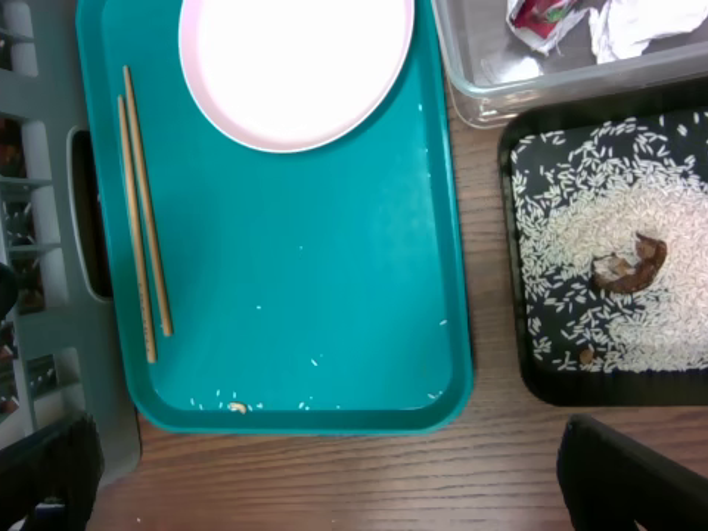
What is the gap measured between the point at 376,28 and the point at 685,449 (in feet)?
1.172

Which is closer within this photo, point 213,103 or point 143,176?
point 213,103

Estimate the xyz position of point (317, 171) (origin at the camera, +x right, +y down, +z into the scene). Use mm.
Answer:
(-29, -73, 371)

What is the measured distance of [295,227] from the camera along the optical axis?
1.247ft

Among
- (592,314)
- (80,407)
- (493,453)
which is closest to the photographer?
(592,314)

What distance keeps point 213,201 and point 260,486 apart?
251 mm

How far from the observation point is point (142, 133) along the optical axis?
0.408 m

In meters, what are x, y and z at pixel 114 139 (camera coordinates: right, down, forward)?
(-0.214, -0.113, 0.414)

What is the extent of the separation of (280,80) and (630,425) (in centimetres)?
35.4

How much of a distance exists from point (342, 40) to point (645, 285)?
0.266 m

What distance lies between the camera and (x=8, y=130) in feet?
1.154

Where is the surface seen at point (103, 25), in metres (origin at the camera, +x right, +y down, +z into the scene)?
(-0.222, -0.213, 0.409)

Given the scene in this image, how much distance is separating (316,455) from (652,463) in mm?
358

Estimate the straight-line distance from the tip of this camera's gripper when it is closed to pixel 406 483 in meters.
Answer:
0.320

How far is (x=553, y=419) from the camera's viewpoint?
1.136 ft

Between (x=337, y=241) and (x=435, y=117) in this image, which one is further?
(x=337, y=241)

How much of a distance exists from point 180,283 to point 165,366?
79 millimetres

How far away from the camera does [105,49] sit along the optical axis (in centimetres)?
41.0

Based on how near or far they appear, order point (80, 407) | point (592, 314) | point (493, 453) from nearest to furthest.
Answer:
1. point (592, 314)
2. point (493, 453)
3. point (80, 407)

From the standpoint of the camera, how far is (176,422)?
0.417m

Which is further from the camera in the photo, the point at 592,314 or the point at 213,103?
the point at 213,103

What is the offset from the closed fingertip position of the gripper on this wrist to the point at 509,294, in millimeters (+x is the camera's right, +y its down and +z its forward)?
(115, -14, 251)

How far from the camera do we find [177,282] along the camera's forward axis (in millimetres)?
413

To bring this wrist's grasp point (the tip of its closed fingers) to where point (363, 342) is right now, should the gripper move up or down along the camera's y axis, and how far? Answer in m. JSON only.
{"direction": "down", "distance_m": 0.026}

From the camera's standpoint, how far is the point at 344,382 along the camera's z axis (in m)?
0.382

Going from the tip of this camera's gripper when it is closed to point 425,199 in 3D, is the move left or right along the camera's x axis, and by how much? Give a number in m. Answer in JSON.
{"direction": "right", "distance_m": 0.057}

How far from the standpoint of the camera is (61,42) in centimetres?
39.5
